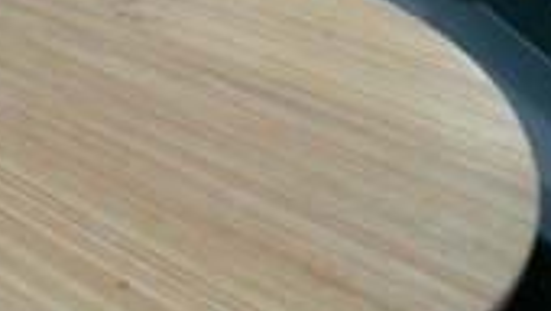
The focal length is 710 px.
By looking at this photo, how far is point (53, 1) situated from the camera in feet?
0.242

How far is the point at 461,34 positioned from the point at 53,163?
218 millimetres

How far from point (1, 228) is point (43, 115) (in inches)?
0.52

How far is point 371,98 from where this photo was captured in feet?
0.228

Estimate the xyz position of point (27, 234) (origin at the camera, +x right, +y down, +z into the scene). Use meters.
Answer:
(-0.019, 0.006, 0.051)

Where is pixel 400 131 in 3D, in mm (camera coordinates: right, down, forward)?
(11, -2, 67)

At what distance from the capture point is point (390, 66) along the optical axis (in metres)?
0.073

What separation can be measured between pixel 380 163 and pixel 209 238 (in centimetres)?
1.7

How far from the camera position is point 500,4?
26.3 centimetres

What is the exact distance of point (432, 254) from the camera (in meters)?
0.057

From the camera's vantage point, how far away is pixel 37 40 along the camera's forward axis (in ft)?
0.225

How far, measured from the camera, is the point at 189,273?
5.1 cm

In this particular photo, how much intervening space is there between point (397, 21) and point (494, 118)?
0.016 metres

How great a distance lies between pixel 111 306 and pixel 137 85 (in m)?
0.025

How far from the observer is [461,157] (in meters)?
0.065

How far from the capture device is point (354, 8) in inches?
3.17

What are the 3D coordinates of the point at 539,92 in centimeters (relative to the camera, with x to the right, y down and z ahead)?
(7.8, -1.9, 23.8)
